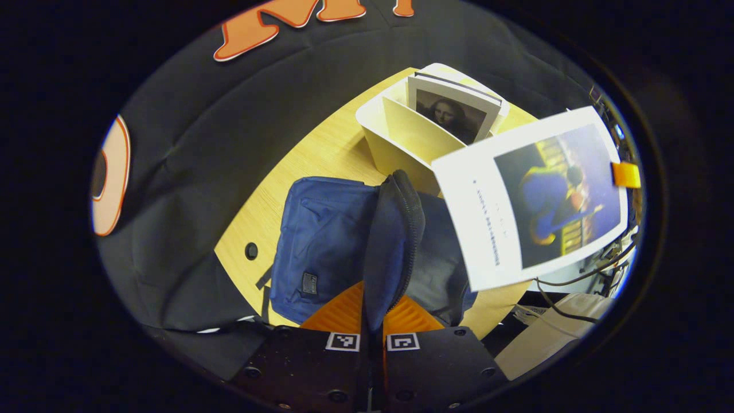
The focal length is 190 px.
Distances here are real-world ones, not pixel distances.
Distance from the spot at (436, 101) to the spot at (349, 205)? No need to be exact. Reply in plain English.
The straight-line distance between the spot at (349, 205) and the spot at (436, 101) is 27 centimeters.
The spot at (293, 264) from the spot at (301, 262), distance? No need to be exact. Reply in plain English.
Taking depth into account, the spot at (293, 264) and the spot at (301, 262) are 2 centimeters apart.
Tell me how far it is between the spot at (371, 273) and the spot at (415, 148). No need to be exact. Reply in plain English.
The distance of the spot at (371, 273) from the spot at (415, 148) is about 36 centimeters.
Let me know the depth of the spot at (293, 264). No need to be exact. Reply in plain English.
Measured from the camera, the spot at (293, 264) is 30 centimeters away.
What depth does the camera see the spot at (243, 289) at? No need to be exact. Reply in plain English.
The distance between the lens and the spot at (243, 289) is 40 centimeters.
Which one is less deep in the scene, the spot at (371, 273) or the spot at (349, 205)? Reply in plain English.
Of the spot at (371, 273) and the spot at (349, 205), nearest the camera position is the spot at (371, 273).
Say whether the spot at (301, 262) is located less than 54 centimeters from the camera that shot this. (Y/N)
Y
